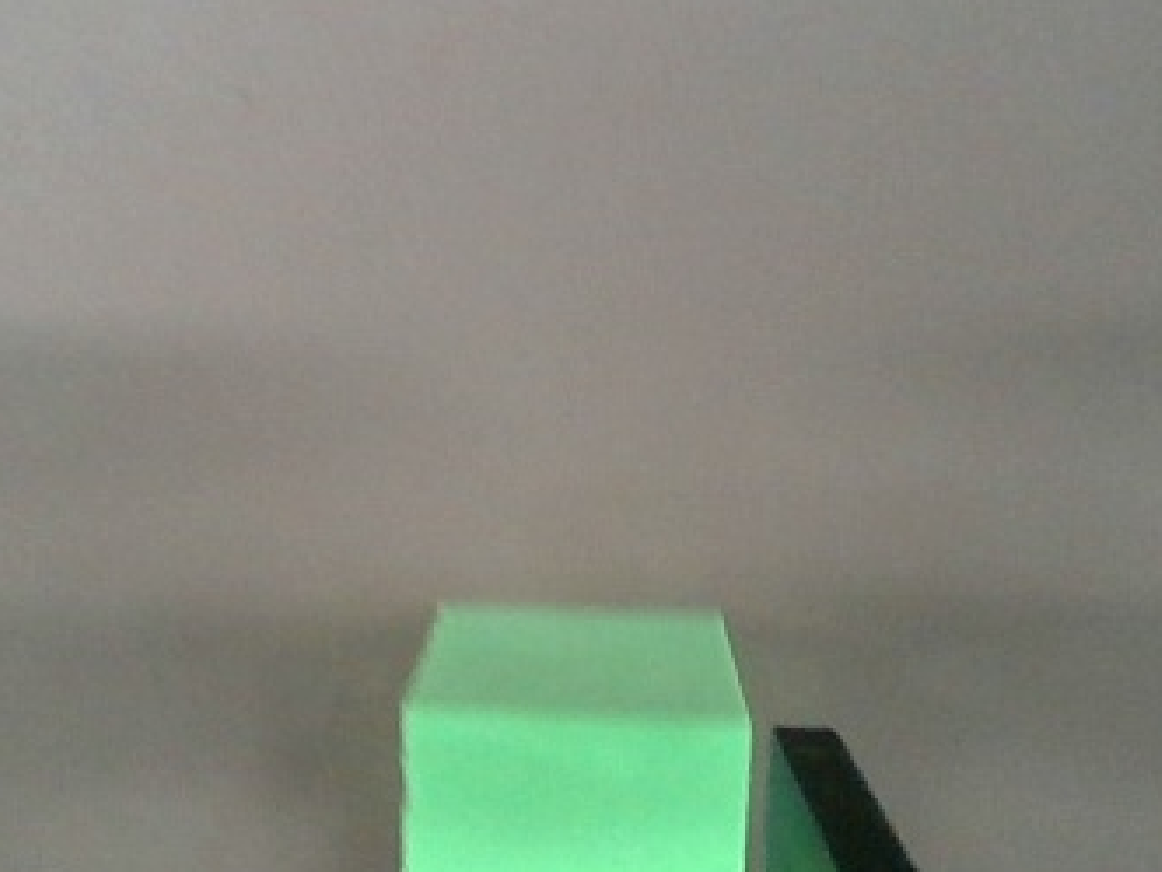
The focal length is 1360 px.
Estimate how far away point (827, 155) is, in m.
0.26
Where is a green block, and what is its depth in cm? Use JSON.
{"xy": [579, 740], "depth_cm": 22.7}
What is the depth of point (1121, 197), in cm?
26.1
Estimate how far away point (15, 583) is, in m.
0.30
